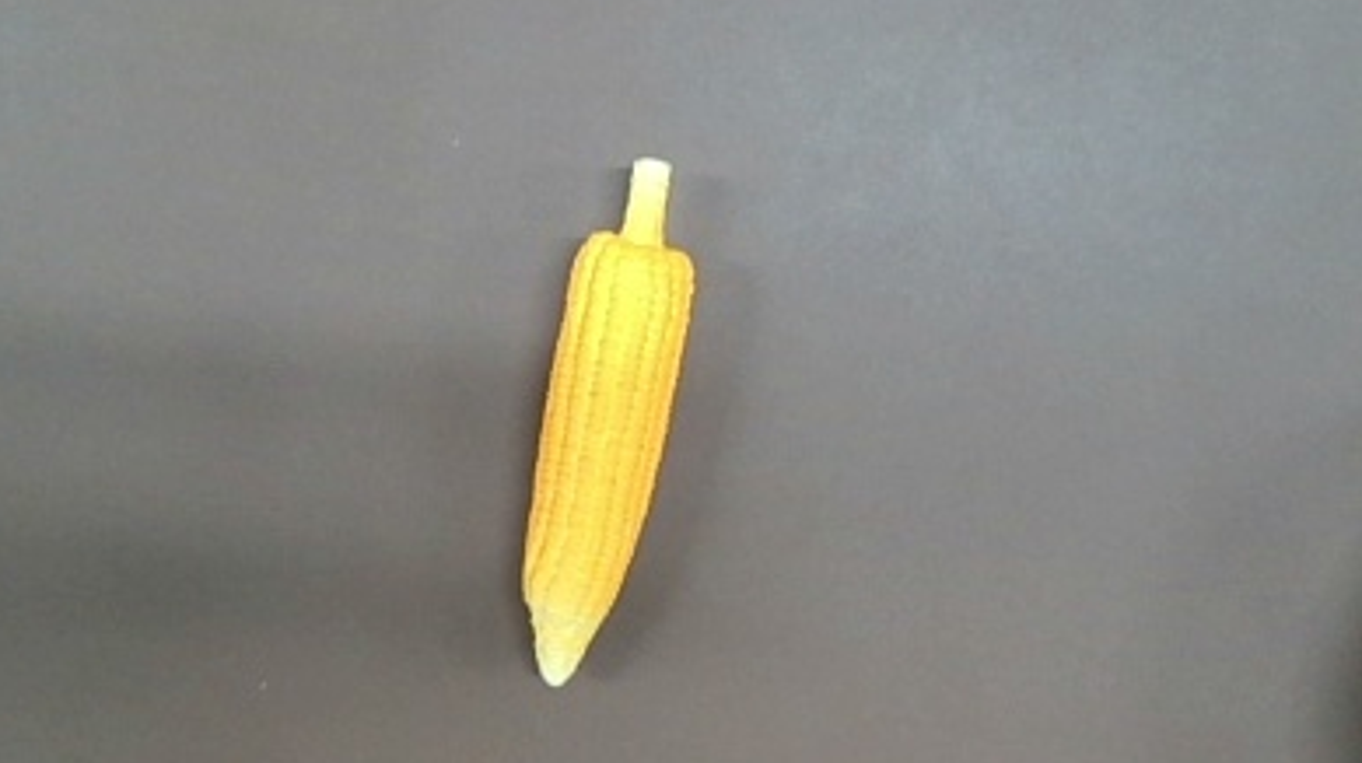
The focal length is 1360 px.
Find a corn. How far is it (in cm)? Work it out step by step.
Pixel: (607, 425)
Opposite edges: (552, 684), (657, 162)
Span in the image = sqrt((657 - 552)^2 + (684 - 162)^2) = 532 px
Actual span ≈ 21.1 cm
Distance = focal length * actual span / span in the image = 1360 * 21.1 / 532 = 53.9 cm
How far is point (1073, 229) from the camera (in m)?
0.54
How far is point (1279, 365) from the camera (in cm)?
54.7
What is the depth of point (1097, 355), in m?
0.55
